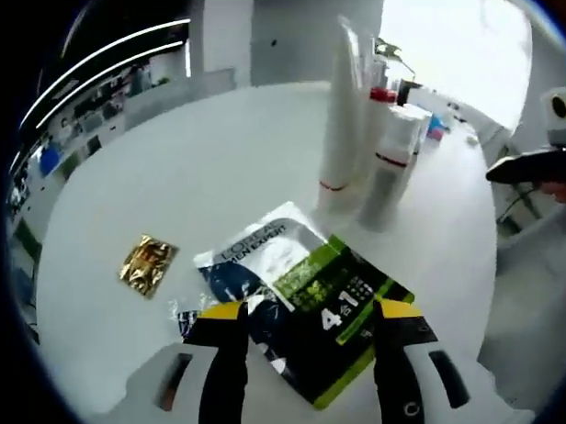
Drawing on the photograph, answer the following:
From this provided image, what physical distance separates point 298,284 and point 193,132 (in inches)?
17.56

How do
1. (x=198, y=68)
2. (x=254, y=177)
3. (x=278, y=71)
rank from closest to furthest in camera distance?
(x=254, y=177), (x=198, y=68), (x=278, y=71)

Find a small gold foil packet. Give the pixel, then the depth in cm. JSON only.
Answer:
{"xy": [147, 264], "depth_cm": 16.3}

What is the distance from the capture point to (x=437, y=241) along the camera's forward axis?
167 mm

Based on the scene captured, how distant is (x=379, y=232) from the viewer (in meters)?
0.181

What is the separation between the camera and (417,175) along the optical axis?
0.855ft

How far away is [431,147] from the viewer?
0.359 meters

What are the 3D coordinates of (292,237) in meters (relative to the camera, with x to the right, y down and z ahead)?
(0.009, 0.022, 0.172)

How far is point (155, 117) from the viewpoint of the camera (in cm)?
69.2

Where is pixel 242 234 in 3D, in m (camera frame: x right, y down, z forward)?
(-0.039, 0.021, 0.184)

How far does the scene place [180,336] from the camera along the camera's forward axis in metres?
0.115

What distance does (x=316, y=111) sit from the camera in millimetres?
496

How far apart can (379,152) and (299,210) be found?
0.102 m

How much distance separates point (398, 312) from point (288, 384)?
0.280 ft

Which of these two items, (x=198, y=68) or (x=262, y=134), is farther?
(x=198, y=68)

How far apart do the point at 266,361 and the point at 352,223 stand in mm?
152

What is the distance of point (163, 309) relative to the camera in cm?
13.0

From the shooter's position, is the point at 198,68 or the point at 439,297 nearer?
the point at 439,297
